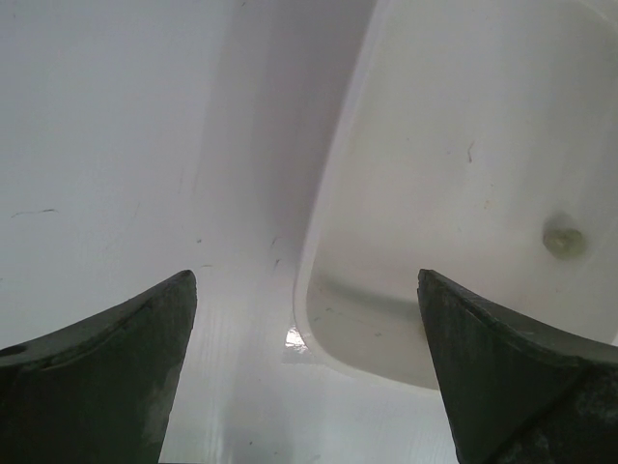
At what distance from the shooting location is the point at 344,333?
0.303m

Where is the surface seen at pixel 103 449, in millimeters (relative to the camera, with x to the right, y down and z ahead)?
(-47, 49, 85)

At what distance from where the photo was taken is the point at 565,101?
331 mm

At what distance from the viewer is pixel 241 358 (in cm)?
33.2

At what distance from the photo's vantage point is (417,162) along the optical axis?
32.0 cm

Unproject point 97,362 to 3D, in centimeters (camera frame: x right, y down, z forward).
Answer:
(-4.7, 2.8, 8.1)

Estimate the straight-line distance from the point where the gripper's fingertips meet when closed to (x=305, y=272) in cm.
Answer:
9.3

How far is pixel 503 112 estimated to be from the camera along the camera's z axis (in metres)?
0.323

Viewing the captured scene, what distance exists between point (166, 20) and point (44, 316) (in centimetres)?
24.6

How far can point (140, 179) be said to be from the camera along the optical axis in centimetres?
28.6

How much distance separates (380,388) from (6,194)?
354 mm

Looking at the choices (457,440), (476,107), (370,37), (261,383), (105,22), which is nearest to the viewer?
(457,440)

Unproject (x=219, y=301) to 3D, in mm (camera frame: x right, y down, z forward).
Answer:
(-78, 58, 317)

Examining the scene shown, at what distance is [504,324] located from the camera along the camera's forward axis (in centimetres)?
9.0

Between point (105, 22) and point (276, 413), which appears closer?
point (105, 22)

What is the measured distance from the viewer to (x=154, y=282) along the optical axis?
0.305 meters

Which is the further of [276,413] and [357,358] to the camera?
[276,413]

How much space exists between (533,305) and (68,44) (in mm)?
449

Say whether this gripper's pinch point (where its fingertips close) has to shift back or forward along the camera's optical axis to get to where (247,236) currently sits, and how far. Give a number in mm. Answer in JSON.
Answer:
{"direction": "forward", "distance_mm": 160}

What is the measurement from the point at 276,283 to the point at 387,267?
10.0cm

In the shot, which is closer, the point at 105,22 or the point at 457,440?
the point at 457,440

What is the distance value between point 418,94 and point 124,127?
232 millimetres

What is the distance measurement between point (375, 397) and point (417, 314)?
0.094 meters

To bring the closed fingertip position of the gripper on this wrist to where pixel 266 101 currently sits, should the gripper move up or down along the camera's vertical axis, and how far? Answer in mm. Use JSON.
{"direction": "up", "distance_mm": 119}

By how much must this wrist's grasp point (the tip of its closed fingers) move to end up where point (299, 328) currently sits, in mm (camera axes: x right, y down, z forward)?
(-6, 45, 101)

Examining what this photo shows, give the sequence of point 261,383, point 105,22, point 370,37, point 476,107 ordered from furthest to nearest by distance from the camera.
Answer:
1. point 261,383
2. point 476,107
3. point 370,37
4. point 105,22

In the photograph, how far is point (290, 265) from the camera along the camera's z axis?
320 mm
